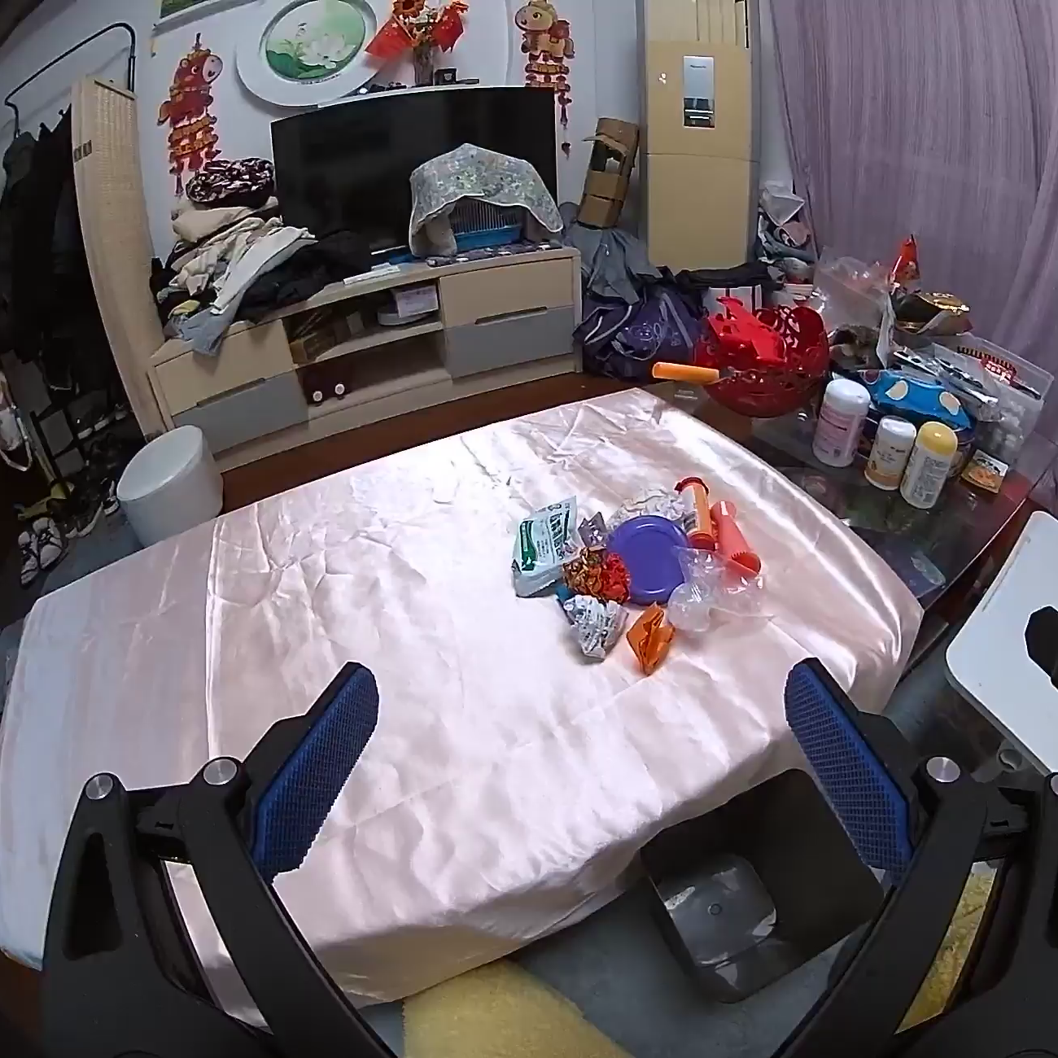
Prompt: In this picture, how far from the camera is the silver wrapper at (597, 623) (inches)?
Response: approximately 14.6 in

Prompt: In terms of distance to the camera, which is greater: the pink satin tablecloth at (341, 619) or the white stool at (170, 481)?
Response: the white stool

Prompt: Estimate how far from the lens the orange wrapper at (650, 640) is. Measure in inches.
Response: approximately 14.6 in

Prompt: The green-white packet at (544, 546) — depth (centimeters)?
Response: approximately 46.6 cm

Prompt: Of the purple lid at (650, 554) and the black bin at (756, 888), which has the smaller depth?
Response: the purple lid

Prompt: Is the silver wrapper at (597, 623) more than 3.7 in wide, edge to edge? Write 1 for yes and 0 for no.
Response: 0

